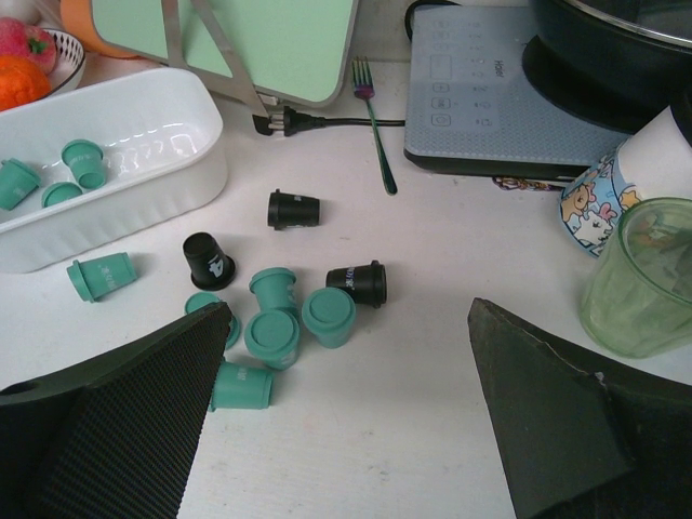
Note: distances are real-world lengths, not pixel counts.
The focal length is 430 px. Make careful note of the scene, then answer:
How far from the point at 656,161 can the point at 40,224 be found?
440 millimetres

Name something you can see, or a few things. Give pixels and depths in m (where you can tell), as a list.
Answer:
- green glass [643, 276]
- induction cooktop [487, 97]: 0.405 m
- fork [373, 118]: 0.462 m

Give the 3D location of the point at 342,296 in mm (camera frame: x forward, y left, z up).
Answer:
(293, 5, -24)

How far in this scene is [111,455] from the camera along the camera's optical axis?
80mm

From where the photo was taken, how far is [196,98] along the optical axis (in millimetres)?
414

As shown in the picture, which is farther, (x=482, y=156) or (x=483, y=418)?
(x=482, y=156)

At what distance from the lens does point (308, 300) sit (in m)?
0.291

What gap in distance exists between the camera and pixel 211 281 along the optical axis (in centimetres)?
33.6

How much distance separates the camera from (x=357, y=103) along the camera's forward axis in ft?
1.592

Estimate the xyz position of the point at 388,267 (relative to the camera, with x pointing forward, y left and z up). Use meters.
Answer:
(0.354, -0.033, -0.005)

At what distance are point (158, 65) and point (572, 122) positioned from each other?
495 millimetres

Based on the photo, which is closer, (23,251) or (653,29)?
(653,29)

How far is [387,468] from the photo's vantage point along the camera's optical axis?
266 millimetres

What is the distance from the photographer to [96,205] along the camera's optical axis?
13.16 inches

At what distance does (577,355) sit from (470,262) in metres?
0.266

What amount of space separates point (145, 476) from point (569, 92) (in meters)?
0.434

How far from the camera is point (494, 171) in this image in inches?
14.81

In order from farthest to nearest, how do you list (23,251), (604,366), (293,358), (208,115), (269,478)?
(208,115), (23,251), (293,358), (269,478), (604,366)
